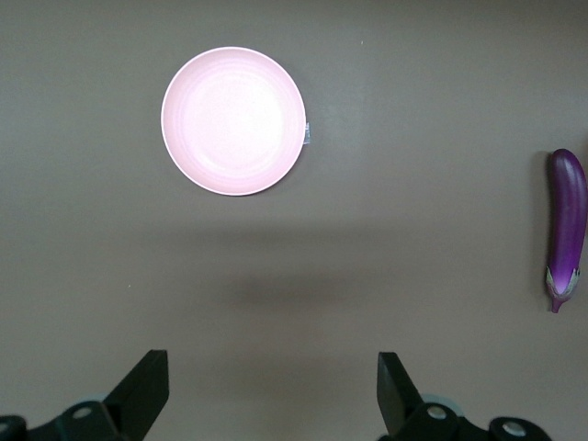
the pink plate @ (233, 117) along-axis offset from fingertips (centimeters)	35.6
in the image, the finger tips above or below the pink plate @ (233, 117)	below
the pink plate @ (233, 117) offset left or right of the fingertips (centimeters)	left: 8.0
